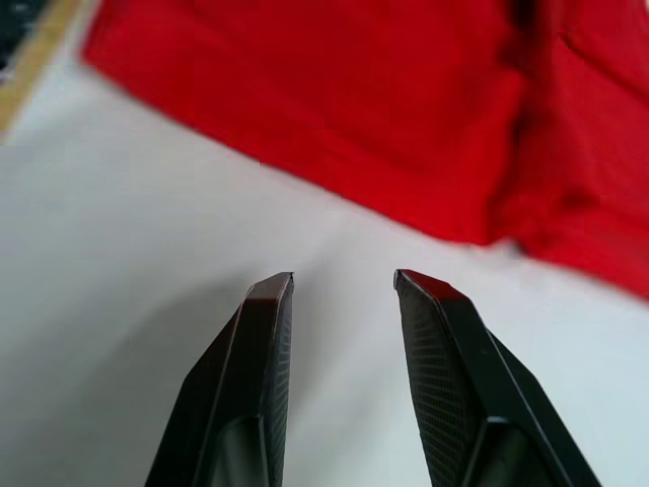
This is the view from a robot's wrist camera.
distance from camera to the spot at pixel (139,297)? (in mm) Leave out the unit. 102
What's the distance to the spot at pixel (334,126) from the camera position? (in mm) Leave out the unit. 143
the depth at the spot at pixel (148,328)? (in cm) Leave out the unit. 9.8
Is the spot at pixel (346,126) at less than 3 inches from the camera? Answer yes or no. no
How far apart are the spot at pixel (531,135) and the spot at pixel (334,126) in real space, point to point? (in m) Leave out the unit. 0.090
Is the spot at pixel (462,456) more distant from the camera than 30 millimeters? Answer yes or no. yes
